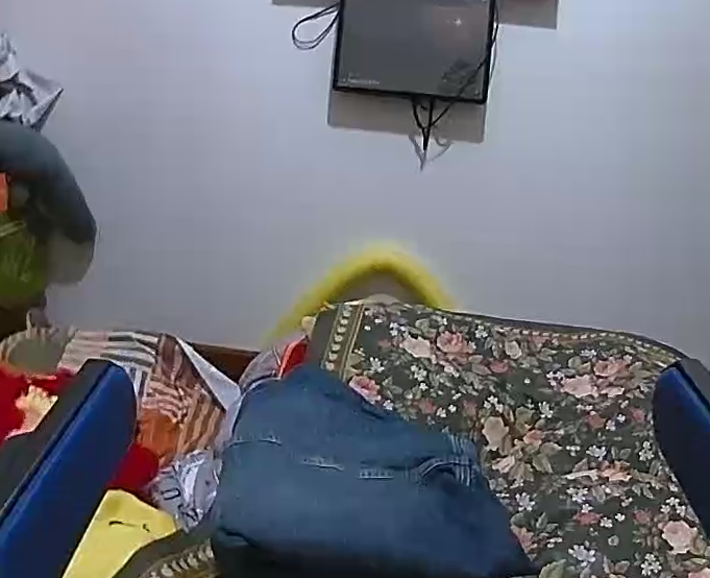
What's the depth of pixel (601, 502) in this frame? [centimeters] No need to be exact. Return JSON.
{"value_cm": 64}
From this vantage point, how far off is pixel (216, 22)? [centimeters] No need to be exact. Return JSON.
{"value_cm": 158}
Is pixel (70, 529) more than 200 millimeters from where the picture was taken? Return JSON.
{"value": false}
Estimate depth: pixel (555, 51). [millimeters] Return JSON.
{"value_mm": 1540}
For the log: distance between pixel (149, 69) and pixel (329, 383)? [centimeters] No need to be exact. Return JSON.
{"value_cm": 129}
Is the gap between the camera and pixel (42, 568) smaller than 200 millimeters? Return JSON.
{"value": true}
